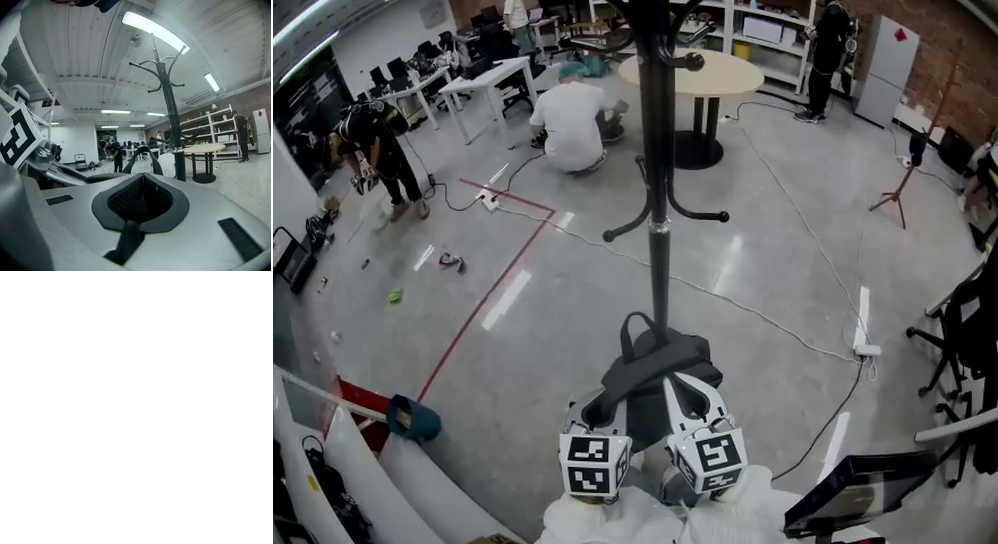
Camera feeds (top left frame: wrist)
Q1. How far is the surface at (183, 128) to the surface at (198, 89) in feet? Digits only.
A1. 7.0

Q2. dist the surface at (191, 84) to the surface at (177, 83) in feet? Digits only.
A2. 1.8

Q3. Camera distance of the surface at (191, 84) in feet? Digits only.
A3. 6.9

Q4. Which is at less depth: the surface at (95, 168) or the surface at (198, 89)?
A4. surface at (198, 89)

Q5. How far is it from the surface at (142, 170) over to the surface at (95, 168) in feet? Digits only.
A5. 7.8

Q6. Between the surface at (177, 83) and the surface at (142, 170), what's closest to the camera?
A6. surface at (177, 83)

